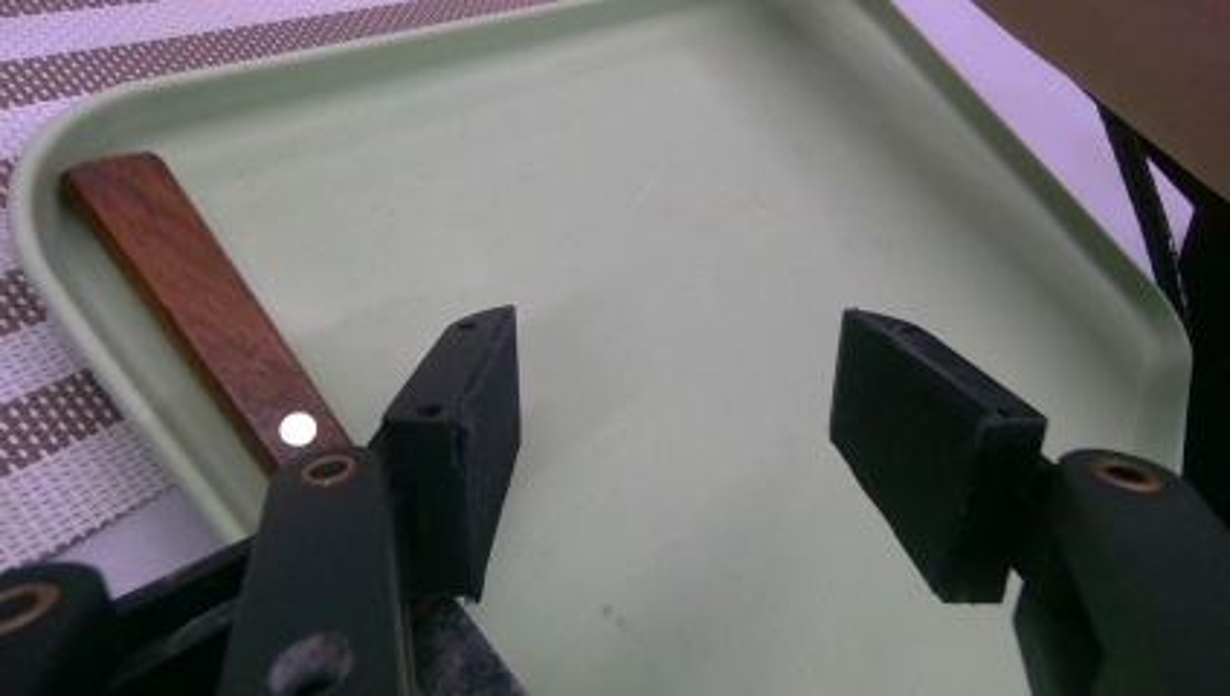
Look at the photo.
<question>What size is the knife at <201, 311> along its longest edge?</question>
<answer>Roughly 0.057m</answer>
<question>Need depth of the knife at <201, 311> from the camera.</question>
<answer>Roughly 0.107m</answer>
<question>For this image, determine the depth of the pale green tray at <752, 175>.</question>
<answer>Roughly 0.221m</answer>
